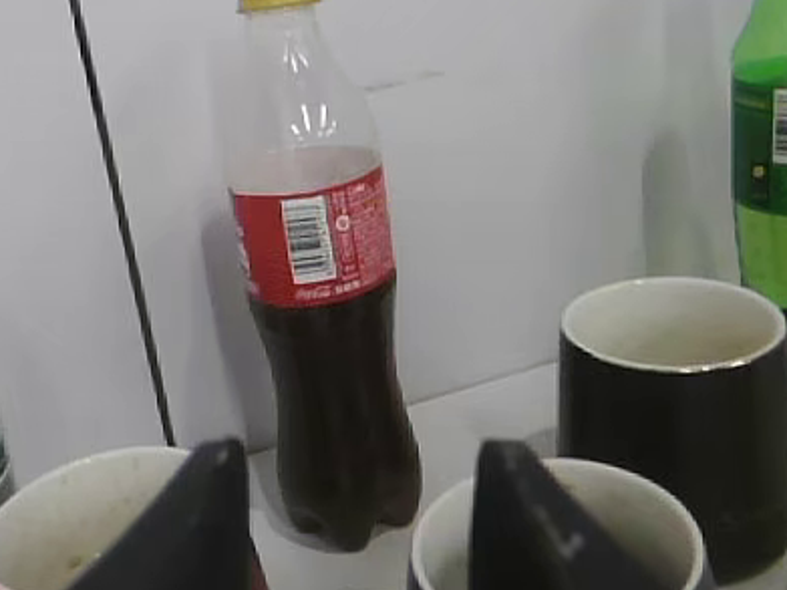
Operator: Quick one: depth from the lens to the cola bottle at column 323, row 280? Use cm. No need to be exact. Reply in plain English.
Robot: The depth is 37 cm.
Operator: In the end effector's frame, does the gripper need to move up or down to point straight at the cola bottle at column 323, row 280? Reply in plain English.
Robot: Move down.
